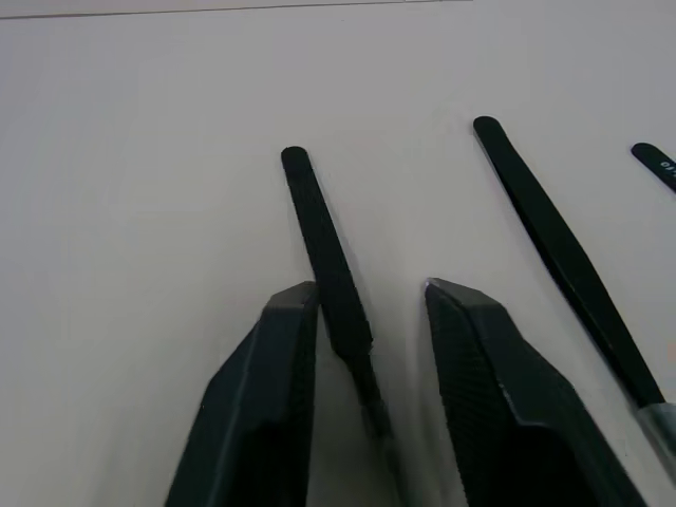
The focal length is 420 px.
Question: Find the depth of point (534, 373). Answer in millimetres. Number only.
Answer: 62

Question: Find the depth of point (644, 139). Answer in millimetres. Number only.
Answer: 129

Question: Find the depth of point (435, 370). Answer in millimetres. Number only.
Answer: 92

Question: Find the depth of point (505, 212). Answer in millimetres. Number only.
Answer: 116

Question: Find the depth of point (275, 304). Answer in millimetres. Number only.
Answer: 78

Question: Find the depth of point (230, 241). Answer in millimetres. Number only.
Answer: 112

